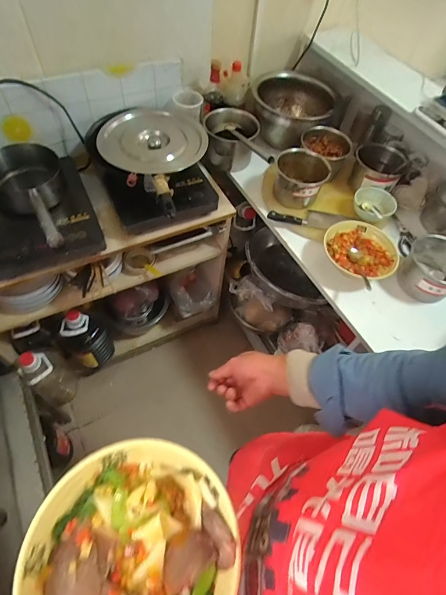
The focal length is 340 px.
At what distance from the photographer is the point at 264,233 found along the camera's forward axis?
1166 mm

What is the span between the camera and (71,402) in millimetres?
1320

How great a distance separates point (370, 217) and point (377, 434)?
2.481 feet

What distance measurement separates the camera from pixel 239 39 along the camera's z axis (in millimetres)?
1049

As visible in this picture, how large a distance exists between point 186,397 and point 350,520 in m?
1.279

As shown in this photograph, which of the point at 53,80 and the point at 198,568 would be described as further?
the point at 53,80

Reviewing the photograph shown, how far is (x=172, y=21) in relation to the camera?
893mm

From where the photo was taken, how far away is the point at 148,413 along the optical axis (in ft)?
4.692

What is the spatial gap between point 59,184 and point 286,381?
0.731m

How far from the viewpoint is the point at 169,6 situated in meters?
0.865

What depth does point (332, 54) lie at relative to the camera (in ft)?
3.322

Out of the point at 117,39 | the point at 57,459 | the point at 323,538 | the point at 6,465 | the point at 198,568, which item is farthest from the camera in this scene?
the point at 57,459

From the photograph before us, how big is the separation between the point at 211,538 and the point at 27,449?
683 mm

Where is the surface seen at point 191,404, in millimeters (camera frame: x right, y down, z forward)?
(-136, 468, 1496)

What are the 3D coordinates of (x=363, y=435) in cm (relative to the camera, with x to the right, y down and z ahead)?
(14.2, 14.0, 34.7)

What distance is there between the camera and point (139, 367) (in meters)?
1.435

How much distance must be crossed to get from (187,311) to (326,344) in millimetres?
531

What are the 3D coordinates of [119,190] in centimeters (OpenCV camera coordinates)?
(-26.4, -27.5, 87.3)

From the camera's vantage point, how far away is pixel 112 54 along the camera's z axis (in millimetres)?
988

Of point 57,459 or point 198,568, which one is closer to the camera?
point 198,568

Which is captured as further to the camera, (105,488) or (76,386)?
(76,386)

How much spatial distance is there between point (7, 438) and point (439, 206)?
4.197 ft

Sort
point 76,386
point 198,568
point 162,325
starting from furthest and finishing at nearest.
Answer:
point 162,325, point 76,386, point 198,568
